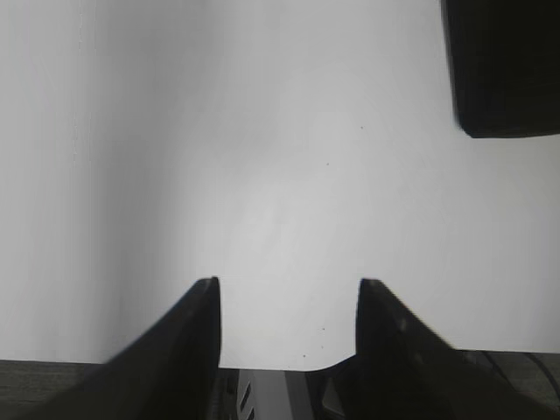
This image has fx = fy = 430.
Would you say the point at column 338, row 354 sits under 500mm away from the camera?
yes
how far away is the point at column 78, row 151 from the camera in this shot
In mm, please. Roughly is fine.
285mm
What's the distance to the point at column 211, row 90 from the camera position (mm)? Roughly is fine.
285mm
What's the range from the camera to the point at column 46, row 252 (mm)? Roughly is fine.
298mm
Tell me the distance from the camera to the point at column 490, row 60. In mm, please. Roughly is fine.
273mm
